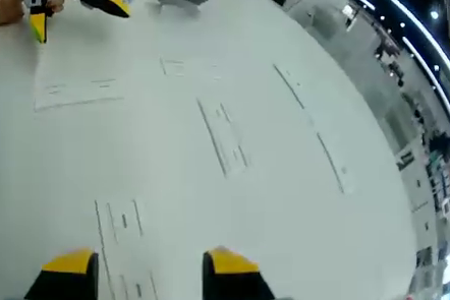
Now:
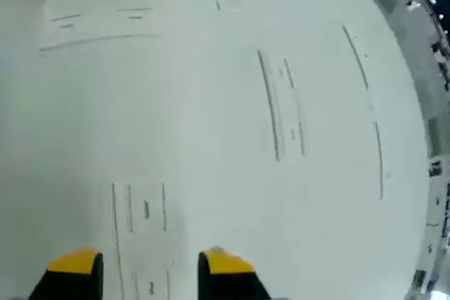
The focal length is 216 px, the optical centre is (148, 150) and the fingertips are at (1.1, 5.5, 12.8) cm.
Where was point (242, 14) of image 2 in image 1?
[185, 76]
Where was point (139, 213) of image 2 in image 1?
[119, 224]
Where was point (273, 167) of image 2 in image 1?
[222, 181]
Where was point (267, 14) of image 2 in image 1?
[204, 72]
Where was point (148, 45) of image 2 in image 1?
[114, 106]
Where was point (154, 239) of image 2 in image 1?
[133, 246]
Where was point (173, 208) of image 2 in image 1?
[146, 219]
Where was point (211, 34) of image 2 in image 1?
[161, 93]
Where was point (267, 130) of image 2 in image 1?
[212, 155]
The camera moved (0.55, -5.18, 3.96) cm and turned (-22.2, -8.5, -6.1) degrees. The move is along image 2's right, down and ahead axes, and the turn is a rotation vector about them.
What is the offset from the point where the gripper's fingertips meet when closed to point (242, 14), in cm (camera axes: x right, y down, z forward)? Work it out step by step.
In image 1: (185, 76)
Lens distortion: too large to triangulate
Estimated depth ≈ 17.4 cm
Right of the camera ≈ 9.7 cm
Down from the camera ≈ -14.0 cm
Offset = (right, down, depth) − fingertips = (9.7, -14.0, 17.4) − (1.1, 5.5, 12.8) = (8.6, -19.5, 4.6) cm
Between the fingers? no
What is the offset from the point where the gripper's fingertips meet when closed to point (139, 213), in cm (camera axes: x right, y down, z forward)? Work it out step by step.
In image 1: (119, 224)
Lens distortion: small
With the camera's turn undone = (119, 224) rotated by (22.2, 8.5, 6.1) degrees = (149, 136)
Parallax in y = 136 − 213 = -77 px
Pixels from centre = 136 − 150 = -14 px
Depth = (focal length × move down − pixels from centre × move ahead) ÷ parallax = (216 × (-5.18) − (-14) × 3.96) ÷ (-77) = (-1118.88 − (-55.44)) ÷ (-77) = -1063.44 ÷ (-77) = 13.8 cm
Right of the camera = (x − centre x) × depth ÷ focal length = (139 − 148) × 13.8 ÷ 216 = -0.6 cm
Down from the camera = (y − centre y) × depth ÷ focal length = (213 − 150) × 13.8 ÷ 216 = 4.0 cm
Offset = (right, down, depth) − fingertips = (-0.6, 4.0, 13.8) − (1.1, 5.5, 12.8) = (-1.7, -1.5, 1.0) cm
Between the fingers? maybe
